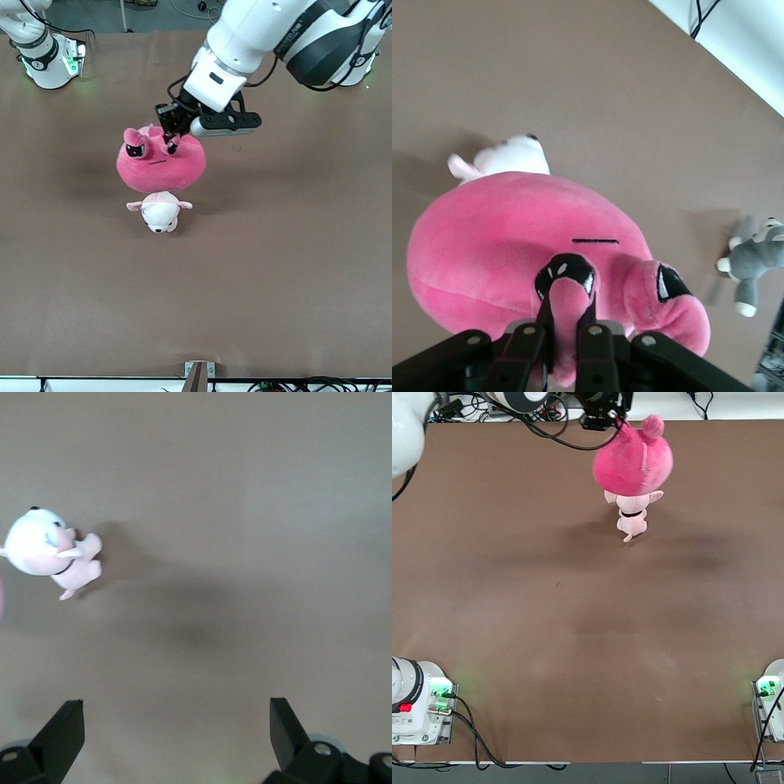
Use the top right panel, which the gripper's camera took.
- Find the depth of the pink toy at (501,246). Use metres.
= 0.177
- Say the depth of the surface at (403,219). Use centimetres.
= 49.2
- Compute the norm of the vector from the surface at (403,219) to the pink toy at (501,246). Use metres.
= 0.396
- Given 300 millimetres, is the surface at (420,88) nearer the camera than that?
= No.
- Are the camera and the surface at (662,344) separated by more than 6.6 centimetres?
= Yes.
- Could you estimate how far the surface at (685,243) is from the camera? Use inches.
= 31.8
